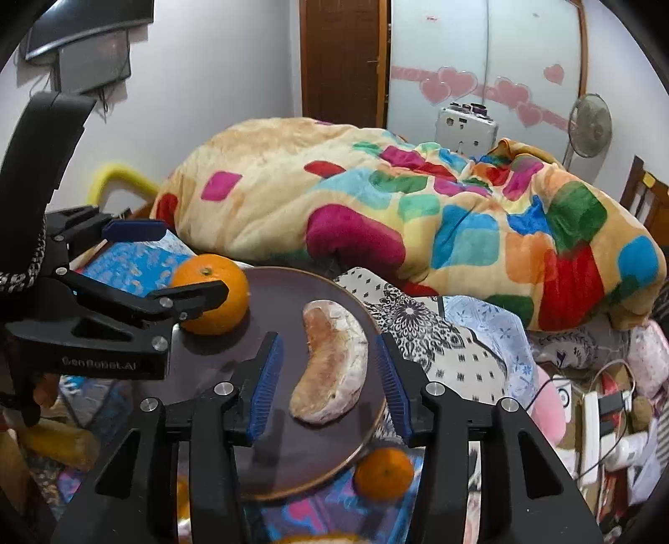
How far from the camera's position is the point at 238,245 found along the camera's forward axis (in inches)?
17.07

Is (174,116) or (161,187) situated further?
(174,116)

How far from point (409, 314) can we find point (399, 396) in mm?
140

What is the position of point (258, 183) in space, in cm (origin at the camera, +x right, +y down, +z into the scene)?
(-13.7, -18.7, 48.2)

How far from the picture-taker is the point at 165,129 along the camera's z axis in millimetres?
1075

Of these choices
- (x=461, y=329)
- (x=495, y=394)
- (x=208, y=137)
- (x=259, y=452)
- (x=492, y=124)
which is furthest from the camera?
(x=208, y=137)

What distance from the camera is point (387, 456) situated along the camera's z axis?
0.114 meters

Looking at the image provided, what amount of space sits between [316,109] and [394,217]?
245.7 centimetres

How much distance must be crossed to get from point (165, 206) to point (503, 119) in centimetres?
198.4

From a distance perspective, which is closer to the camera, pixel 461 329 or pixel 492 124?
pixel 461 329

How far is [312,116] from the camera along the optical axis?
2310 millimetres

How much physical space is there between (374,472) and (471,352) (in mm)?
124

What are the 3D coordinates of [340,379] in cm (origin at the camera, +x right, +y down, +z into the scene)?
(0.8, 6.0, 14.5)

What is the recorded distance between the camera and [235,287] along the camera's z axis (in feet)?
0.600

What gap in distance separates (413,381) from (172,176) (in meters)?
0.760

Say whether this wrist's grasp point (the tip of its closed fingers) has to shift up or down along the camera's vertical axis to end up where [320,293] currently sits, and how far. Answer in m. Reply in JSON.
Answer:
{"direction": "up", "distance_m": 0.023}

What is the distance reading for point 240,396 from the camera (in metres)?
0.070

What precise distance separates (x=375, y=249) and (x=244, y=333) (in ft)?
0.724

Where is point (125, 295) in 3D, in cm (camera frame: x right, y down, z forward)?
(-9.3, 0.8, 9.2)

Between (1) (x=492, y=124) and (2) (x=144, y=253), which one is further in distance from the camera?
(1) (x=492, y=124)

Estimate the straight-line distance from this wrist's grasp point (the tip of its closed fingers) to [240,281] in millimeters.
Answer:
95

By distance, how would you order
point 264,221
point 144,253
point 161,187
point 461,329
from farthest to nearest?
point 161,187
point 264,221
point 144,253
point 461,329

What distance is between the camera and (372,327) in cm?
18.7

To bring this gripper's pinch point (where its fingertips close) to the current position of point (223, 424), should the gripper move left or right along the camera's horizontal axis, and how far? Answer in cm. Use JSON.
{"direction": "left", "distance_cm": 2.9}

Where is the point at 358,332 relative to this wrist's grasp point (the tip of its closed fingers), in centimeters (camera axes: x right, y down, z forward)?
(2.0, 0.0, 4.0)

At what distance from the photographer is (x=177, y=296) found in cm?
11.4

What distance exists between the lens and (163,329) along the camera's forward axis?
92mm
